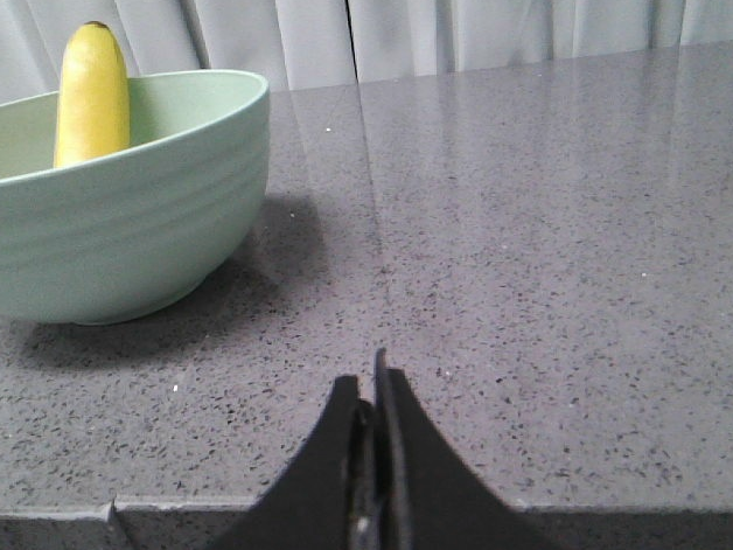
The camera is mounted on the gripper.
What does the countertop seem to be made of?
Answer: It seems to be made of speckled stone, such as granite.
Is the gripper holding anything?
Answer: No, the gripper does not appear to be holding anything.
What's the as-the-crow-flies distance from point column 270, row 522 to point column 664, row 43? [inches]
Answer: 30
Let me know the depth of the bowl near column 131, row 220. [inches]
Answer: 9
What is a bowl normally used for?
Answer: It is normally used for holding or serving food.
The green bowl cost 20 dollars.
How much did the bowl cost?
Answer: 20 dollars
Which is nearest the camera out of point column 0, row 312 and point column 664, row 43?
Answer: point column 0, row 312
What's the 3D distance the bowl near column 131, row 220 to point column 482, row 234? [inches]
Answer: 7
